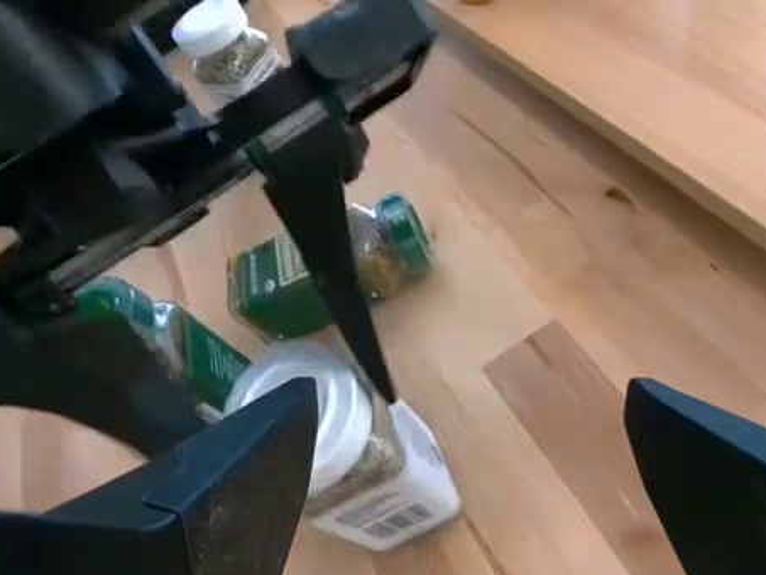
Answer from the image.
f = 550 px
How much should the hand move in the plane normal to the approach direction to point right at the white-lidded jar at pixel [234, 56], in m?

left by 0.127 m; up by 0.083 m

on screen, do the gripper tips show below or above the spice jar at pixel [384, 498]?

above

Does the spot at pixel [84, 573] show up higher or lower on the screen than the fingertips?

lower

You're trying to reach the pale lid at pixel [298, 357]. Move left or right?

left

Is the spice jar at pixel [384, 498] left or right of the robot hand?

left

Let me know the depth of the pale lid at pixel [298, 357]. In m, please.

roughly 0.168 m

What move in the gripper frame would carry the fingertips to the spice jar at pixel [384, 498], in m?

left by 0.024 m; down by 0.070 m; forward by 0.055 m

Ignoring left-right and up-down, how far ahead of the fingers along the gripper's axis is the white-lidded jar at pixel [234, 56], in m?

roughly 0.270 m

